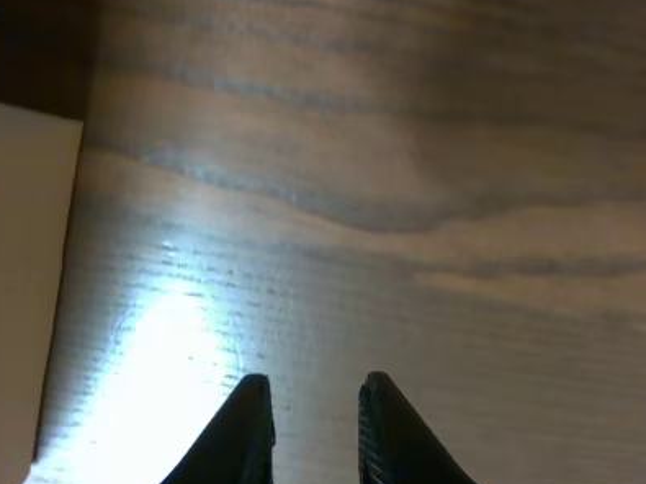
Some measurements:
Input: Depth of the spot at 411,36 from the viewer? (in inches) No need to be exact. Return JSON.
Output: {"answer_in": 6}
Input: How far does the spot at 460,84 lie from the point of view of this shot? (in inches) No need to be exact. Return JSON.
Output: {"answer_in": 6}
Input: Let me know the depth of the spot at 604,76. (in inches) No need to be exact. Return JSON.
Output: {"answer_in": 6}
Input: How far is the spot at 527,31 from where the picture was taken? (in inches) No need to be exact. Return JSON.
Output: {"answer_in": 6}
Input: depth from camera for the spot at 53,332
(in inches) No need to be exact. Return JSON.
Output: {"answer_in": 7}
